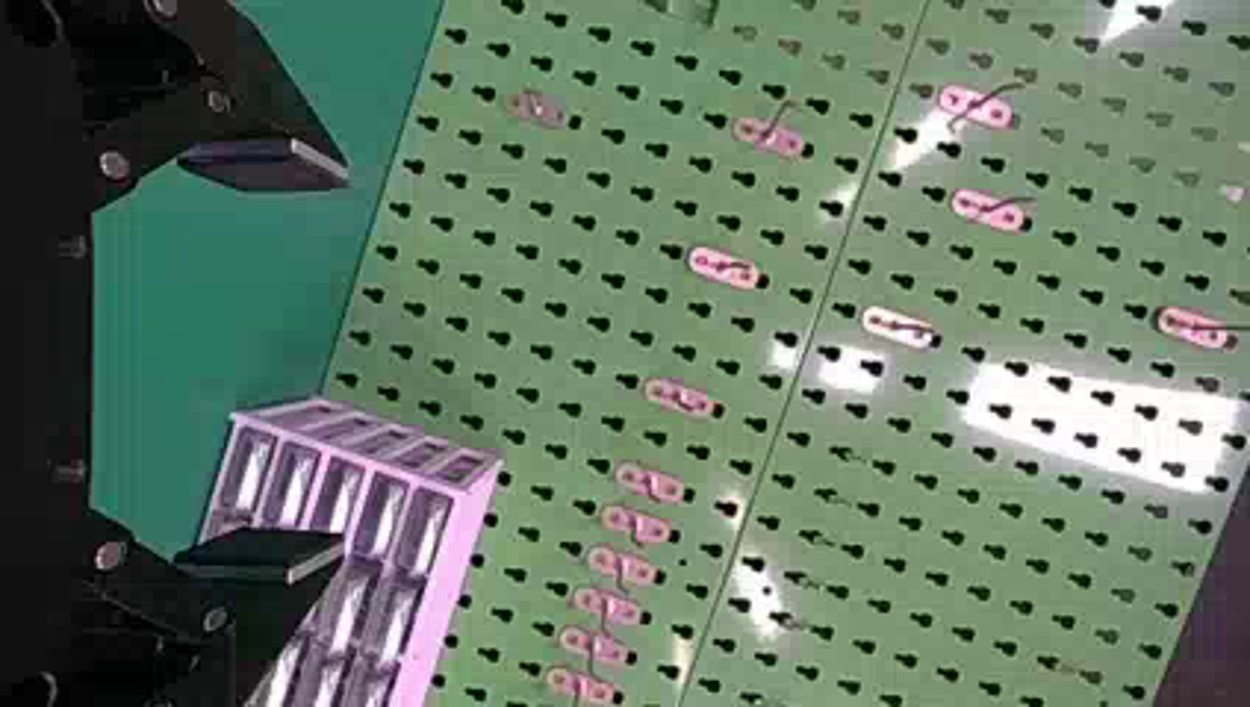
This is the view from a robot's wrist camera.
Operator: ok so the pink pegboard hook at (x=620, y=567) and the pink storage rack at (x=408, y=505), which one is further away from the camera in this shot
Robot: pink pegboard hook
